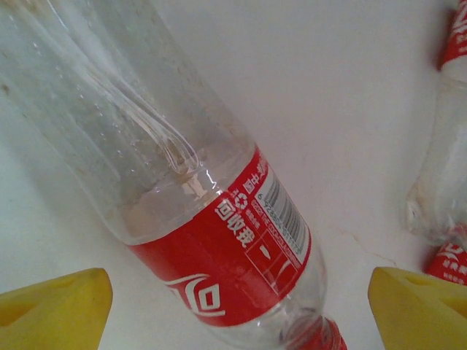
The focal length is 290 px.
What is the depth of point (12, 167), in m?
0.115
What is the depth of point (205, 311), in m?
0.099
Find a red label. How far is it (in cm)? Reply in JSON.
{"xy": [234, 260], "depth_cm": 8.9}
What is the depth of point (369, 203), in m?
0.197
